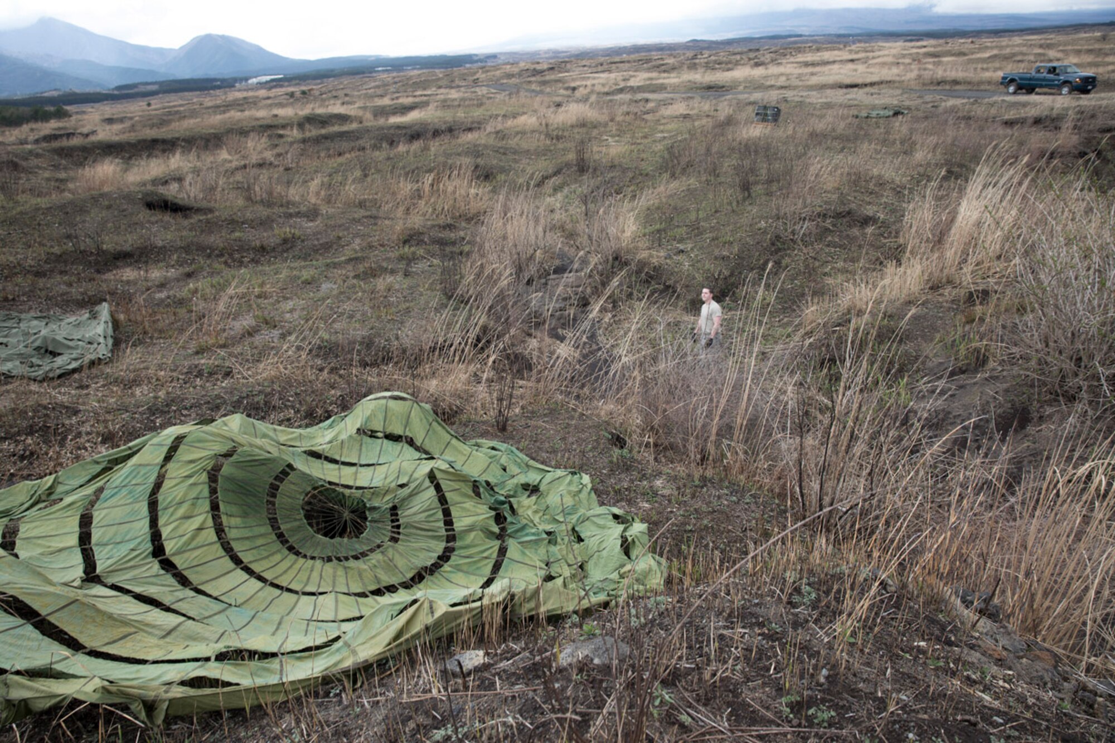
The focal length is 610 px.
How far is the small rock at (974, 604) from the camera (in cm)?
243.4
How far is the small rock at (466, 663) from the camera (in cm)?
227.7
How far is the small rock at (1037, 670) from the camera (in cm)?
210.4
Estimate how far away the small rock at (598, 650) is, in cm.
215.0
